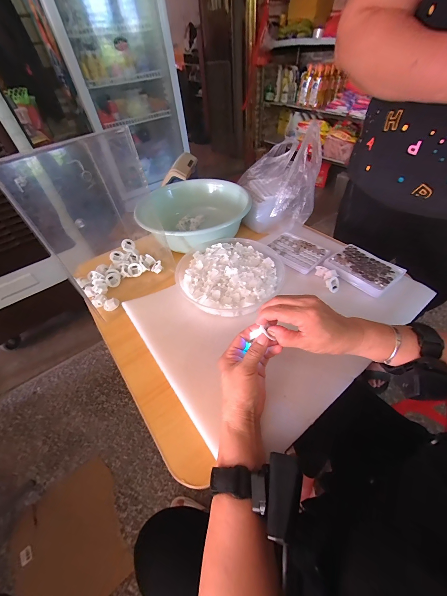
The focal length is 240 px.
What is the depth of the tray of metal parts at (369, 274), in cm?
50.3
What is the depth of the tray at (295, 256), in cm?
57.0
